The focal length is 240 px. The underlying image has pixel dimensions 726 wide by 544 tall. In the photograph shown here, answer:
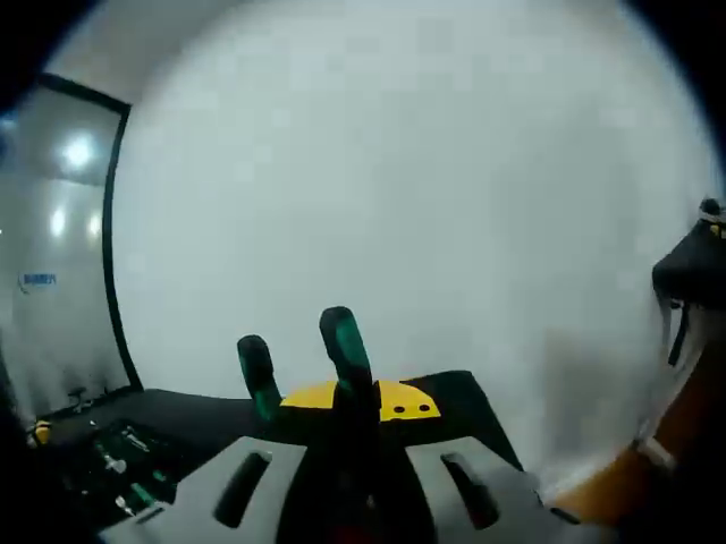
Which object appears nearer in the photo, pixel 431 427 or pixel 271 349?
pixel 431 427

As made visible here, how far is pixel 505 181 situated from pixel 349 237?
317 mm

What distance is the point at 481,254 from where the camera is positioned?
0.392m

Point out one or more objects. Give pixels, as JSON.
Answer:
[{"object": "toolbox", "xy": [114, 465]}, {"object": "wooden shelf", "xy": [604, 490]}]

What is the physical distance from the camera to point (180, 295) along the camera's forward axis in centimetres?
55.9

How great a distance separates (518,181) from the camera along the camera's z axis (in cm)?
36.1

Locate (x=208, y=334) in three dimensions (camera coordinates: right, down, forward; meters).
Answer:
(-0.411, 0.172, 0.542)

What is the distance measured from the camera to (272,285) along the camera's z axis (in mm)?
485

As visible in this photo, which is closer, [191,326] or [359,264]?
[359,264]

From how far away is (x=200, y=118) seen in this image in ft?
1.710

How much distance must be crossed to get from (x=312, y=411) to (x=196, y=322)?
649 millimetres

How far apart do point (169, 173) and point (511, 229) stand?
0.955 metres

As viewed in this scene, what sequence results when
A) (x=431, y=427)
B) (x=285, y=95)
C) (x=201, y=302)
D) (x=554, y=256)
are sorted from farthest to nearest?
(x=201, y=302) → (x=285, y=95) → (x=554, y=256) → (x=431, y=427)

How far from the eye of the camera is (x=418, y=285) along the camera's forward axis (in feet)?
1.385

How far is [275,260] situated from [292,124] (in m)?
0.310

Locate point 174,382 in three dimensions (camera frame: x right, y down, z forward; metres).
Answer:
(-0.675, 0.404, 0.608)

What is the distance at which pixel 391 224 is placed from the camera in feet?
1.391

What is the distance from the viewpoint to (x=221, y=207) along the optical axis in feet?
1.658
